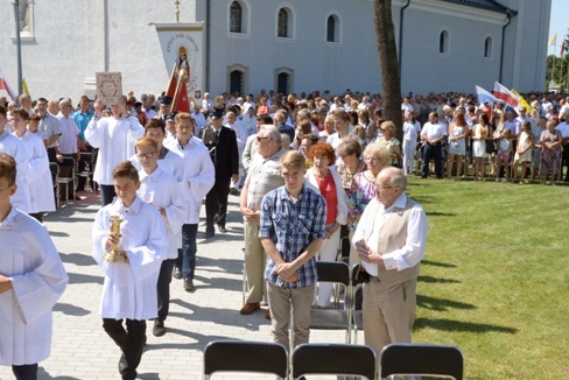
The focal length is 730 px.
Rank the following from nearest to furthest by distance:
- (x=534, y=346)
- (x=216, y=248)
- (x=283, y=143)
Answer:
(x=534, y=346) → (x=283, y=143) → (x=216, y=248)

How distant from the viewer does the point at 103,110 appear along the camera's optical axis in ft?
55.9

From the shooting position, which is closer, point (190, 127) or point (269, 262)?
point (269, 262)

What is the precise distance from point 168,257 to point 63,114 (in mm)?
9440

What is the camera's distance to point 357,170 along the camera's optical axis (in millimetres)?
8766

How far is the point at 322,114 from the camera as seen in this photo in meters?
18.5

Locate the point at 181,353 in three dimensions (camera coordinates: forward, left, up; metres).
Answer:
(7.50, 1.06, -1.69)

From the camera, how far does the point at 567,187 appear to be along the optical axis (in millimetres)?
20678

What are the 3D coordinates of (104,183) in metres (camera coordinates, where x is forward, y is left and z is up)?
(11.72, 2.89, 0.10)

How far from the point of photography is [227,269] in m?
11.0

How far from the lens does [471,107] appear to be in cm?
2473

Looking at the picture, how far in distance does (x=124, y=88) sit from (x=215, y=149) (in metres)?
17.8

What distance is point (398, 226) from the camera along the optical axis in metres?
5.93

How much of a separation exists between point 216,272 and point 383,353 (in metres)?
6.06

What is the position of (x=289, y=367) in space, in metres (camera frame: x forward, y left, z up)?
(5.39, -0.04, -1.31)

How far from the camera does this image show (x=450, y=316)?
900 centimetres

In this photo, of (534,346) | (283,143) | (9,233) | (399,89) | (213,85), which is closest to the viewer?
(9,233)

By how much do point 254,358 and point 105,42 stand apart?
2780cm

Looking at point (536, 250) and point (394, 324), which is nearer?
point (394, 324)

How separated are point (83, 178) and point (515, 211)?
10.2 m

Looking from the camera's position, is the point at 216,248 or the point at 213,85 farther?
the point at 213,85

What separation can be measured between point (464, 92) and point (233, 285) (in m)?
36.5

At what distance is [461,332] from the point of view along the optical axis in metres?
8.40
